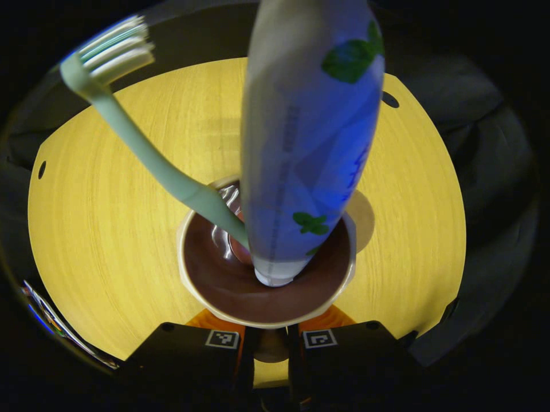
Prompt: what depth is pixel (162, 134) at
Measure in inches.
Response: 8.5

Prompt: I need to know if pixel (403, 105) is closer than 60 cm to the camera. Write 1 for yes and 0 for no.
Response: 1

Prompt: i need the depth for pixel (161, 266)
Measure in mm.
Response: 211

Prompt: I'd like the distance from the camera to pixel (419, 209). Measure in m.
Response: 0.272

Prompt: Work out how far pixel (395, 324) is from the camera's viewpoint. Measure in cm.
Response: 26.9

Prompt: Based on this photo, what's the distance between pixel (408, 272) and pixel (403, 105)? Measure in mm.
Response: 419

